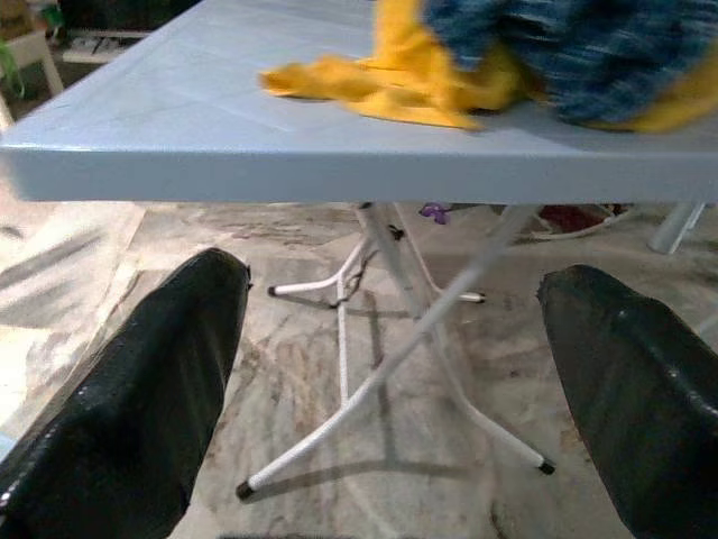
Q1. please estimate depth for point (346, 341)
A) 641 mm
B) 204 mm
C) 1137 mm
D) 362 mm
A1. C

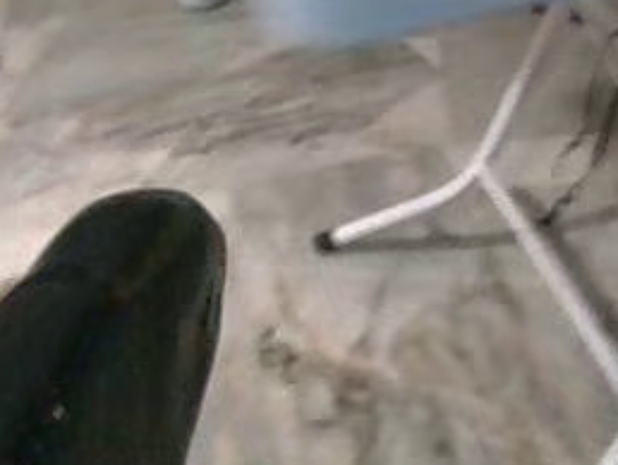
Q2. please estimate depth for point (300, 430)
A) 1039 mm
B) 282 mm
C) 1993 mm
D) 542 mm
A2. A

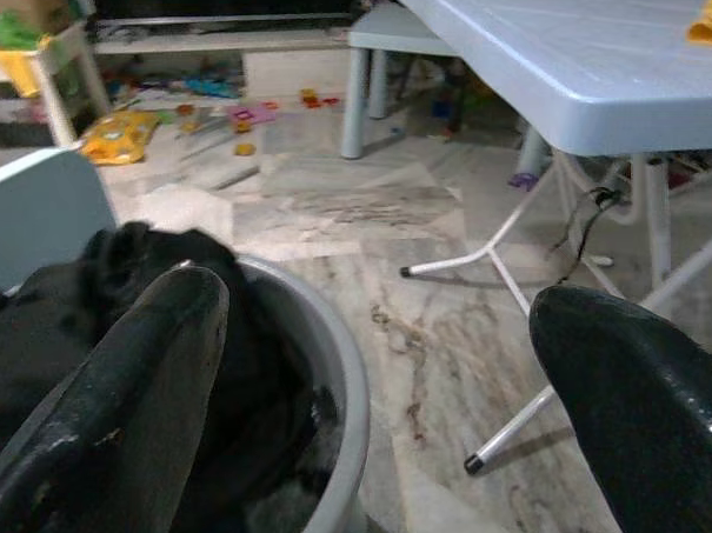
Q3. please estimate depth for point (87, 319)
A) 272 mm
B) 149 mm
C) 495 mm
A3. A

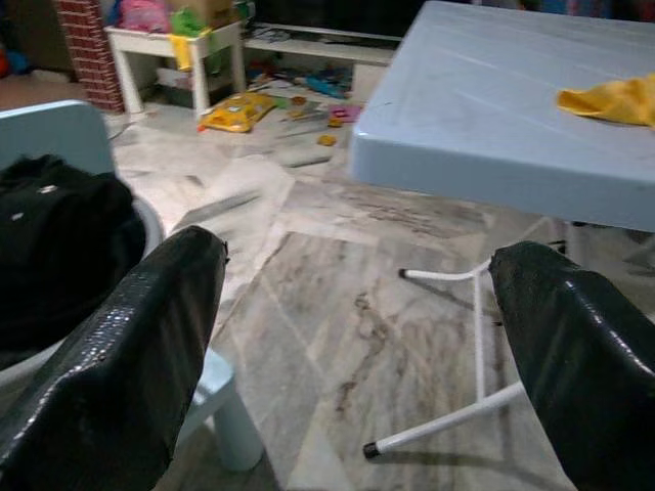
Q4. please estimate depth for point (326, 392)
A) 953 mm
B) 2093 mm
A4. A

